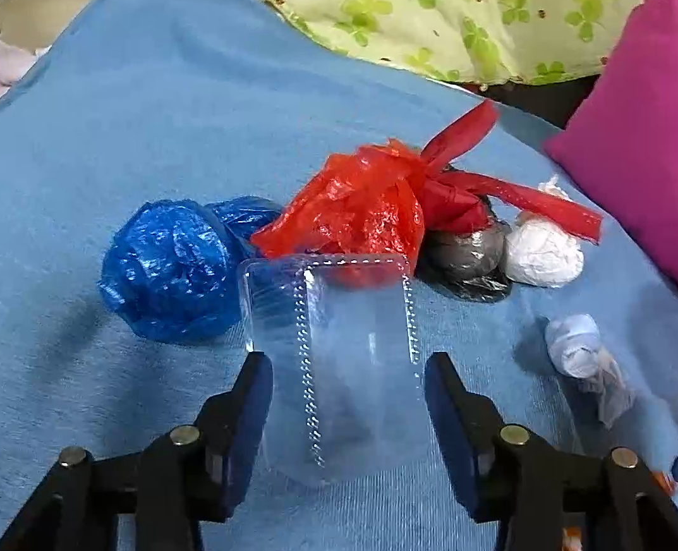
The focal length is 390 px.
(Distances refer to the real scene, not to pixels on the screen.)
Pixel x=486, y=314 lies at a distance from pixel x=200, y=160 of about nine inches.
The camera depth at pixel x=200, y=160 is eleven inches.
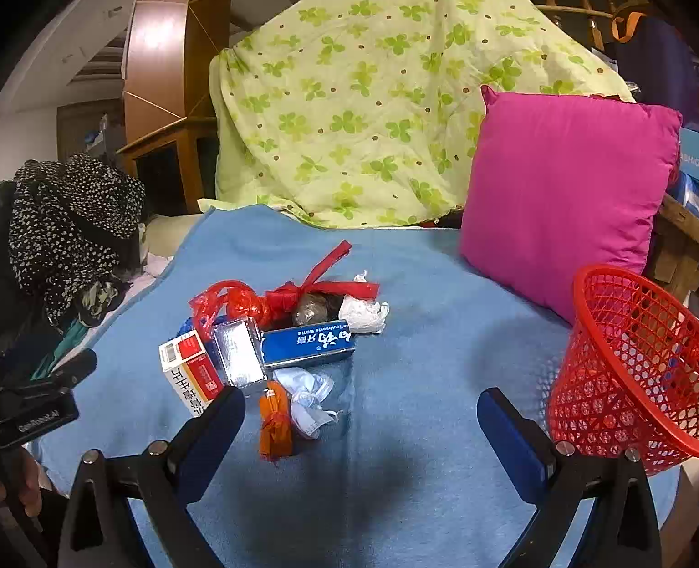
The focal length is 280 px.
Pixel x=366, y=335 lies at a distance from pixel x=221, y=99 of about forty-six inches.
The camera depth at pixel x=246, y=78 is thirty-four inches.
